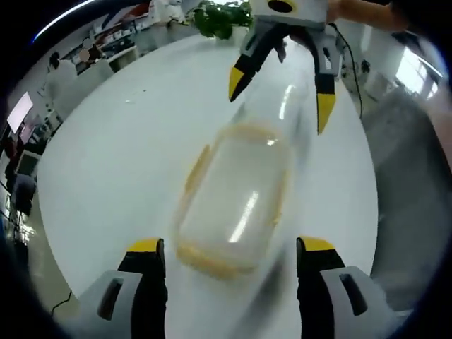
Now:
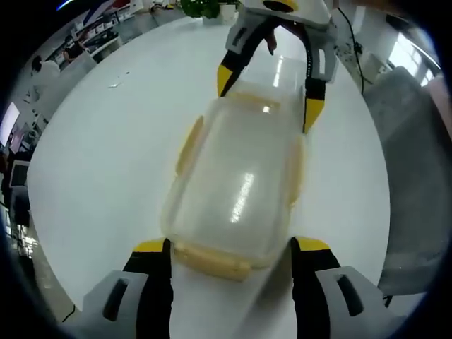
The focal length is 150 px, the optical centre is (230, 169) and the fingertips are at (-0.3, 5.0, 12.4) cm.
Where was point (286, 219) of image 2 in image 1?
[269, 233]
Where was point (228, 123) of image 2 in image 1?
[230, 150]
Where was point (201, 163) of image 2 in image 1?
[206, 183]
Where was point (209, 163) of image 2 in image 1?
[212, 183]
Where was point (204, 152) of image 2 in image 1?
[209, 173]
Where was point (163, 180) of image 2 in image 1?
[171, 192]
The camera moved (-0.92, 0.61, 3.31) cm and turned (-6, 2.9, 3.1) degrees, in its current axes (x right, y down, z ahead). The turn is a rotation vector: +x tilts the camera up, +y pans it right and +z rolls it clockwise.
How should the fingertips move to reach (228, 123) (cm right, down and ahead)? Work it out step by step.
Same point in image 1: (230, 150)
Lens distortion: too large to triangulate
Estimated depth ≈ 17.4 cm
Right of the camera ≈ -0.2 cm
Down from the camera ≈ -5.5 cm
From the fingertips = (right, down, depth) − fingertips = (-0.2, -5.5, 17.4) − (-0.3, 5.0, 12.4) = (0.1, -10.5, 5.0) cm
Between the fingers? no
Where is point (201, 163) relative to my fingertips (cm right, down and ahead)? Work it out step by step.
Same point in image 1: (206, 183)
Lens distortion: small
Without the rotation = (206, 183) rotated by (6, -2.9, -3.1) degrees = (199, 169)
Disparity in y = 169 − 163 = 6 px, too small to triangulate
Estimated depth ≈ 15.3 cm
Right of the camera = (x − centre x) × depth ÷ focal length = (201 − 230) × 15.3 ÷ 150 = -3.0 cm
Down from the camera = (y − centre y) × depth ÷ focal length = (163 − 169) × 15.3 ÷ 150 = -0.6 cm
From the fingertips = (right, down, depth) − fingertips = (-3.0, -0.6, 15.3) − (-0.3, 5.0, 12.4) = (-2.7, -5.6, 2.9) cm
Between the fingers? no
